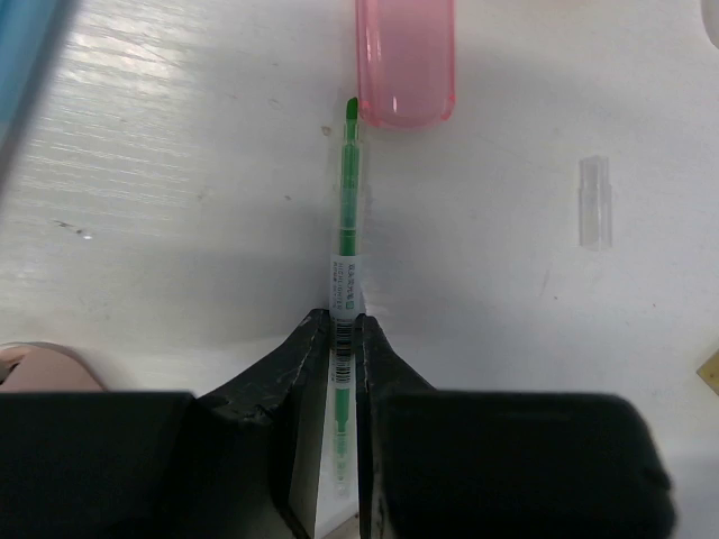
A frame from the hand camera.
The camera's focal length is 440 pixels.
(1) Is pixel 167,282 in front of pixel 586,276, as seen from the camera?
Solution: yes
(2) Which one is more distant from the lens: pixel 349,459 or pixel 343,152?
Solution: pixel 349,459
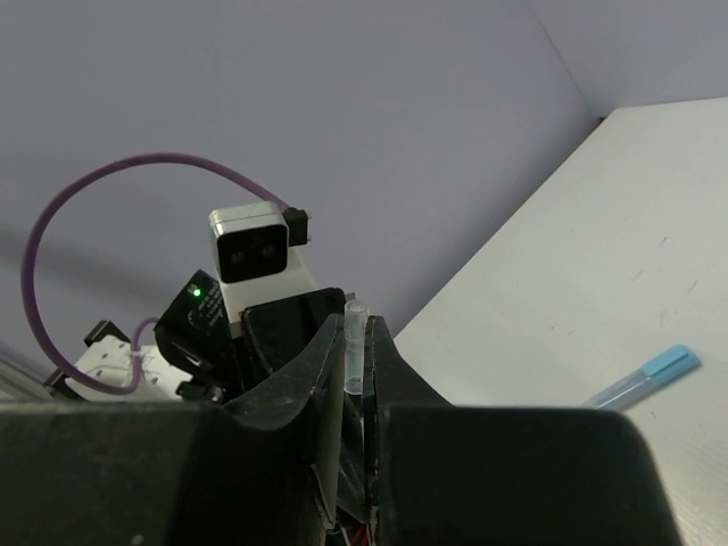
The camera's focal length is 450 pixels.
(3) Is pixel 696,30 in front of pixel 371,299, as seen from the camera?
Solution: yes
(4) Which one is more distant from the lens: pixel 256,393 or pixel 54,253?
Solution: pixel 54,253
